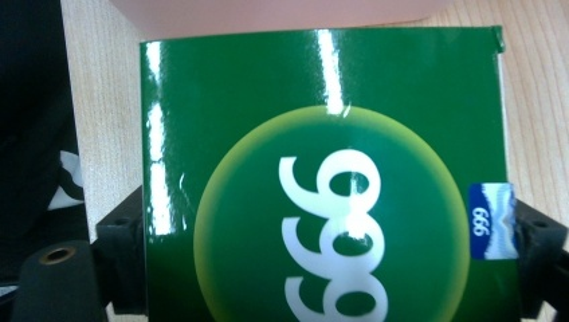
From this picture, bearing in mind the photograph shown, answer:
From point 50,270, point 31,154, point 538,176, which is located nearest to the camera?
point 50,270

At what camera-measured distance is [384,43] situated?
6.4 cm

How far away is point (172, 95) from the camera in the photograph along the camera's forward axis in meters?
0.065

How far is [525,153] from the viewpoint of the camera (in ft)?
0.459

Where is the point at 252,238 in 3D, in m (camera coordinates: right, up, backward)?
(-0.007, -0.017, -0.064)

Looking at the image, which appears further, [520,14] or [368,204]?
[520,14]

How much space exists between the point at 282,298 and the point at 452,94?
5.8 cm

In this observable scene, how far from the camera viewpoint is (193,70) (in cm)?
6.4

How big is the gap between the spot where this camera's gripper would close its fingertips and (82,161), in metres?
0.099

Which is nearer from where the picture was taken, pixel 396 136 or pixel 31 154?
pixel 396 136

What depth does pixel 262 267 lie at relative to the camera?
0.209 ft

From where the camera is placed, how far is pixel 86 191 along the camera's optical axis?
12.9cm

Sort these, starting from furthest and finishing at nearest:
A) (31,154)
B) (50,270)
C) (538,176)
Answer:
(31,154) → (538,176) → (50,270)

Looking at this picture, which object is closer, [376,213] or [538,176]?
[376,213]

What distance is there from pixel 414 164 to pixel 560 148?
13.1cm

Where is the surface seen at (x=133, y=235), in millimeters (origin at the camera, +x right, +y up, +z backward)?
(-35, -18, -68)

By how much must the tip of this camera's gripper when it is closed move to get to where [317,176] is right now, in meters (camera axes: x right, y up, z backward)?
(-0.002, 0.003, 0.049)

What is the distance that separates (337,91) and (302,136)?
12mm

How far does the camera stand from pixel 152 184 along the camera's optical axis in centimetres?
6.5

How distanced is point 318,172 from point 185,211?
3.1cm

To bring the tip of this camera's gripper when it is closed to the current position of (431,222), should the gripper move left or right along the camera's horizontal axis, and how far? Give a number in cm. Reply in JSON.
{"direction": "right", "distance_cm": 2.3}

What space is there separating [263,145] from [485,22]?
14.5 centimetres

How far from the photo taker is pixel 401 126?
0.064m

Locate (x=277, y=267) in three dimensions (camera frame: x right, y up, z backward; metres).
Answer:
(-0.002, -0.023, -0.064)

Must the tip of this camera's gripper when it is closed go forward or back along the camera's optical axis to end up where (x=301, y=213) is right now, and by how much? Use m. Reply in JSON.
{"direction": "back", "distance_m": 0.049}

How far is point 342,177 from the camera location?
0.063 m

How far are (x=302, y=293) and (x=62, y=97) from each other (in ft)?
0.680
